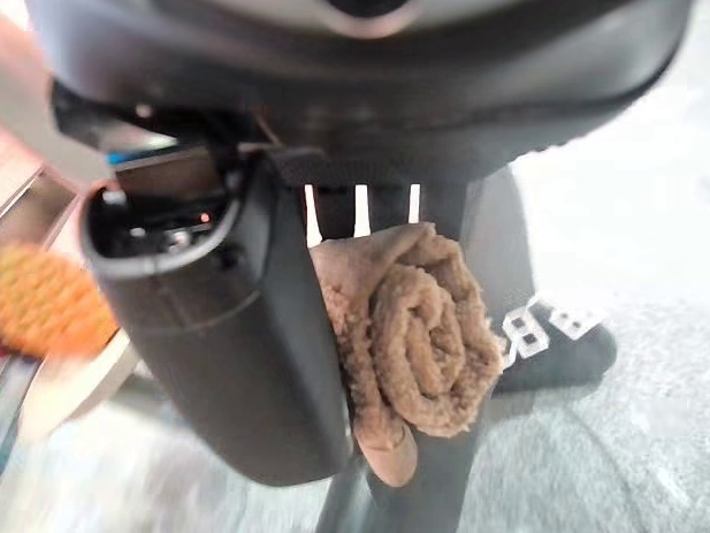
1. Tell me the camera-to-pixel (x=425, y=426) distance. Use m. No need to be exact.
Approx. 0.09 m.
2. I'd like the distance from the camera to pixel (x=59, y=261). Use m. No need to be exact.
Approx. 0.35 m.
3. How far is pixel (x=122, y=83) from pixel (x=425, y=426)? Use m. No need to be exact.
Approx. 0.09 m.
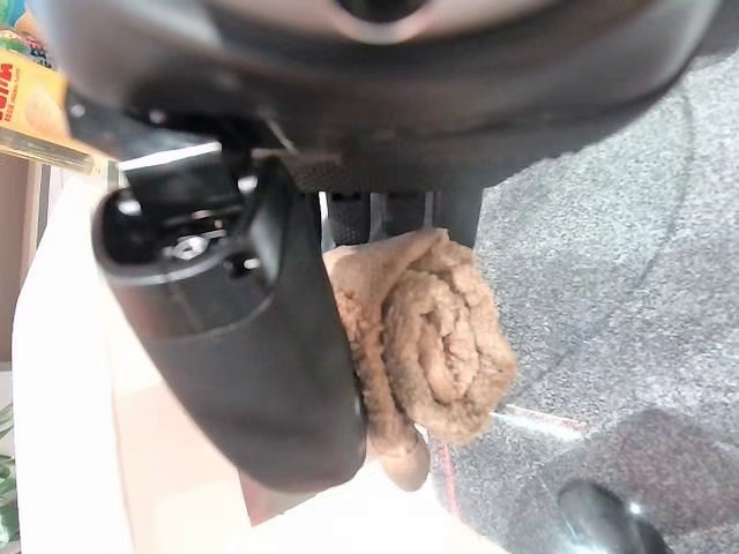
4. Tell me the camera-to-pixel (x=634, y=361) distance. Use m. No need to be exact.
Approx. 0.40 m.
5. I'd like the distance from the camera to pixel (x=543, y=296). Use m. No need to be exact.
Approx. 0.46 m.
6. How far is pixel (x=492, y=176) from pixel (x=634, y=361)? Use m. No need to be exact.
Approx. 0.44 m.
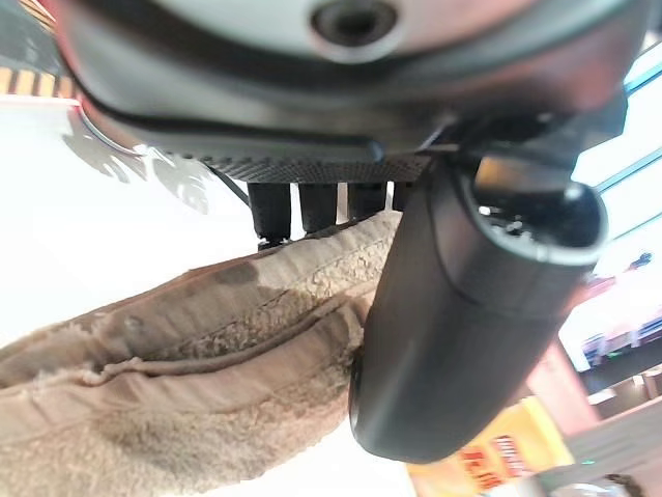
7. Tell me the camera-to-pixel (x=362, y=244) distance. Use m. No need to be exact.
Approx. 0.10 m.
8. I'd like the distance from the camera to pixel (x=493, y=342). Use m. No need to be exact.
Approx. 0.06 m.
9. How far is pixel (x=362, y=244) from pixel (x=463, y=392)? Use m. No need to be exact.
Approx. 0.05 m.
